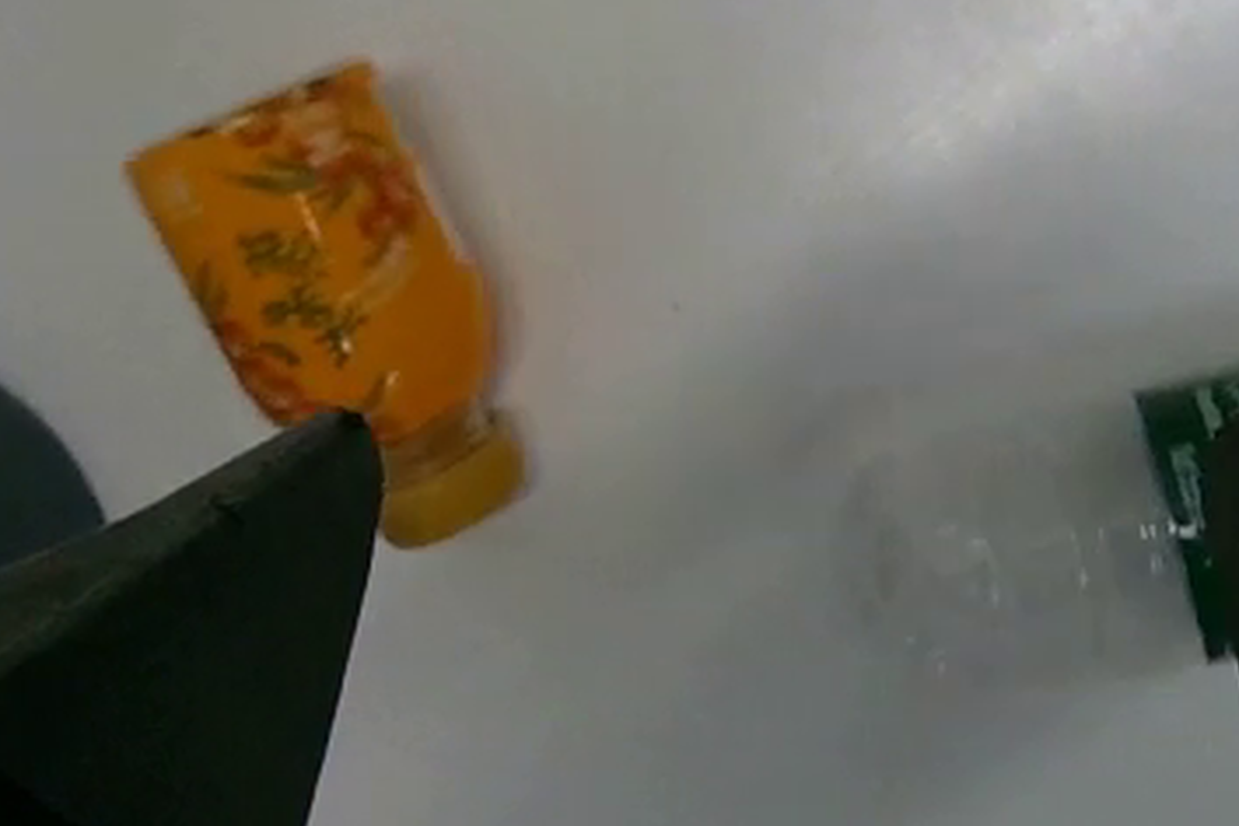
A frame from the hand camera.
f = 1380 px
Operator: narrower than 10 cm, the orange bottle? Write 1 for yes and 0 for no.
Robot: 1
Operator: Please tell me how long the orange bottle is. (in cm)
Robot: Approximately 11.5 cm.
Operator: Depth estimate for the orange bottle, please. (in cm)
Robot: Approximately 31.3 cm.
